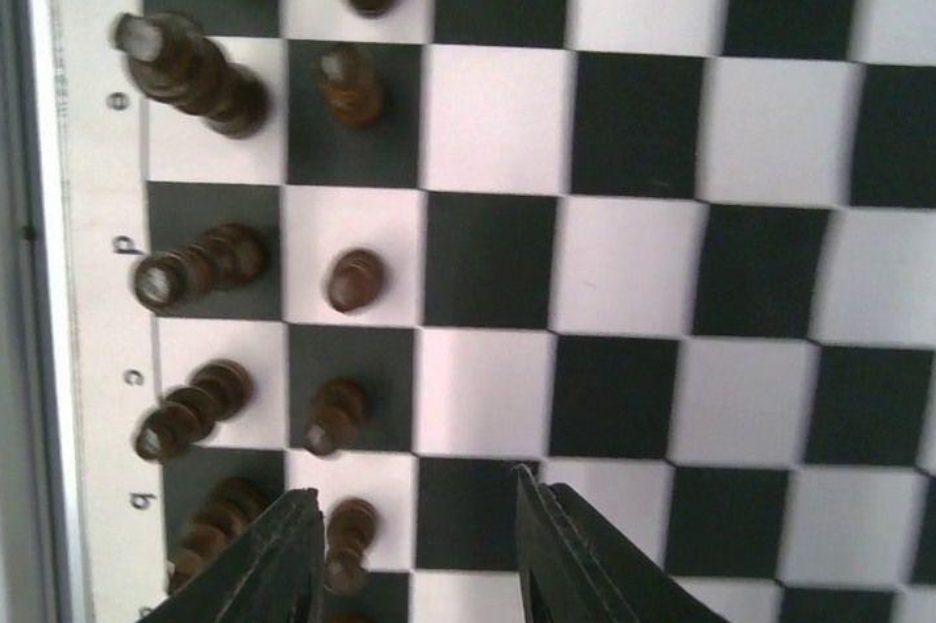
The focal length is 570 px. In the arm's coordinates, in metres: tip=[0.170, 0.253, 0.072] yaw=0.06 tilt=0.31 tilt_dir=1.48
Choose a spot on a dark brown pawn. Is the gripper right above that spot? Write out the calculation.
Dark brown pawn: pixel (346, 70)
Where the gripper would land: (423, 406)
Gap right in the image ≈ -0.016 m
Gap up in the image ≈ 0.083 m
Image right, in the arm's axes = (cos(yaw), sin(yaw)) = (cos(0.06), sin(0.06)) = (0.998, 0.060)
Image up, in the arm's axes = (-sin(yaw), cos(yaw)) = (-0.060, 0.998)
Move = gap right × image right + gap up × image up = -0.016 × (0.998, 0.060) + 0.083 × (-0.060, 0.998) = (-0.021, 0.082) m
New position = tip + move = (0.170, 0.253) + (-0.021, 0.082) = (0.149, 0.335) m
Length of the move = √((-0.021)² + 0.082²) = 0.085 m
Lined up (within 0.02 m)? 0.085 ≥ 0.02, so no
